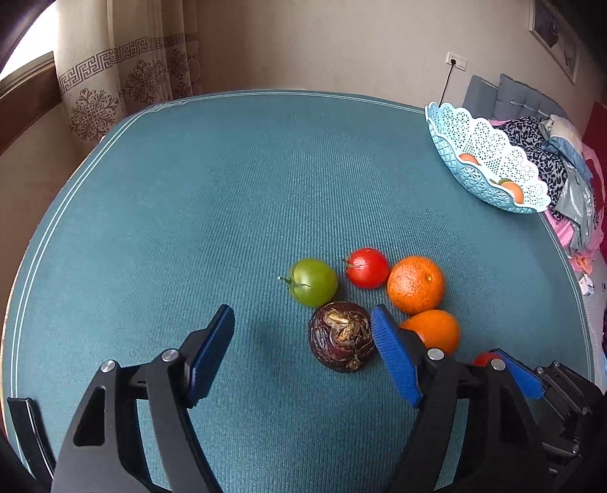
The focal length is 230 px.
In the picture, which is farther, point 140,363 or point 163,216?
point 163,216

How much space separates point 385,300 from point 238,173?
0.17 meters

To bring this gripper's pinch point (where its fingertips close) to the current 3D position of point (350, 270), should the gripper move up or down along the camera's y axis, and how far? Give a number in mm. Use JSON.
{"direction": "up", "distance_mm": 21}

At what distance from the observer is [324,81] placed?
43.15 inches

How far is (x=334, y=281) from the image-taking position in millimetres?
133

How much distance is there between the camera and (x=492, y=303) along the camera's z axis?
0.15 metres

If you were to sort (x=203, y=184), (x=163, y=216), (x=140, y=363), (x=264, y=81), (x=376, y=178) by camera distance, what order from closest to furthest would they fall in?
1. (x=140, y=363)
2. (x=163, y=216)
3. (x=203, y=184)
4. (x=376, y=178)
5. (x=264, y=81)

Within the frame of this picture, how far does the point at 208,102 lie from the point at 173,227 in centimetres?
30.5

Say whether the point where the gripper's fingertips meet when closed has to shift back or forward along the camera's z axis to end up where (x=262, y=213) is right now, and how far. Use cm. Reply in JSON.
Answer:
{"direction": "forward", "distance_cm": 5.7}

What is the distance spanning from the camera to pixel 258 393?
0.11m

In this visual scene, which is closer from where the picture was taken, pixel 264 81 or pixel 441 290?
pixel 441 290

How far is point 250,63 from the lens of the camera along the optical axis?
0.96 meters

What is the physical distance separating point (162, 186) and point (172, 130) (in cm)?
13.8

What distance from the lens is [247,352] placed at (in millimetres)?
124

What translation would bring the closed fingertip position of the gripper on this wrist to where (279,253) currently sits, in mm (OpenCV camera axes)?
(-15, -31, 35)

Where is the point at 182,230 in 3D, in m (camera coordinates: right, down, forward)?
(-0.095, -0.014, 0.170)

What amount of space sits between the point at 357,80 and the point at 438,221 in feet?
4.36

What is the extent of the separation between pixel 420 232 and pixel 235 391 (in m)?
0.19

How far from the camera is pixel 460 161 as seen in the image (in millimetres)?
187

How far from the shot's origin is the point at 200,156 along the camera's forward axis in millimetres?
229

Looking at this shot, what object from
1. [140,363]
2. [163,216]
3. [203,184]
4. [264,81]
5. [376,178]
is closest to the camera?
[140,363]

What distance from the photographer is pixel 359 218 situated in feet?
0.63

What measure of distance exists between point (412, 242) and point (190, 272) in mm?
175

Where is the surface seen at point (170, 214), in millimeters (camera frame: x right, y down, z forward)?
(-113, -29, 178)

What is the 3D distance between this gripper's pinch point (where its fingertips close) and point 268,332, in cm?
2.5

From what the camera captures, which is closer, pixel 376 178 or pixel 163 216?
pixel 163 216

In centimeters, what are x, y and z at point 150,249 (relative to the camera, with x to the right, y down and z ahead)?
(-11.9, 0.1, 15.7)
